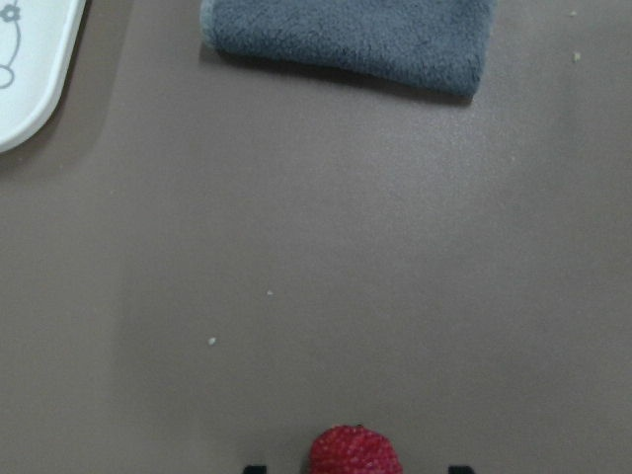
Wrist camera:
The distance from the camera to pixel (470, 200) is 18.8 centimetres.
The distance from the camera to pixel (435, 313) is 17.8 centimetres.
The distance from the camera to pixel (76, 94) is 20.7 centimetres.
The distance from the camera to pixel (444, 62) is 18.8 centimetres.
